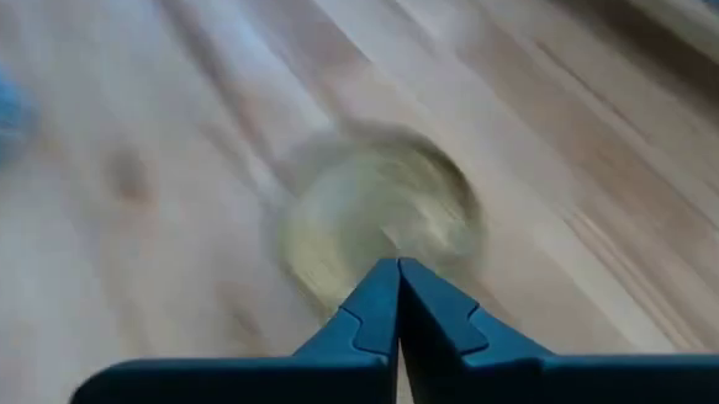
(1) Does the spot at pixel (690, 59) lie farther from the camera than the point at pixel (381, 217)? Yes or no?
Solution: Yes
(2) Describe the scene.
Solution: A blurry, round, yellowish object sits on a light wooden surface with visible grain. Dark gripper fingers reach in from the bottom, and part of something blue shows at the left edge.
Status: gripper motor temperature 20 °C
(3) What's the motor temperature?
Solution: The gripper motor temperature is 20 °C.
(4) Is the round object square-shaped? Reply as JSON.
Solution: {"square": false, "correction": "The object is round."}
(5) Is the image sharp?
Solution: No, it's quite blurry.
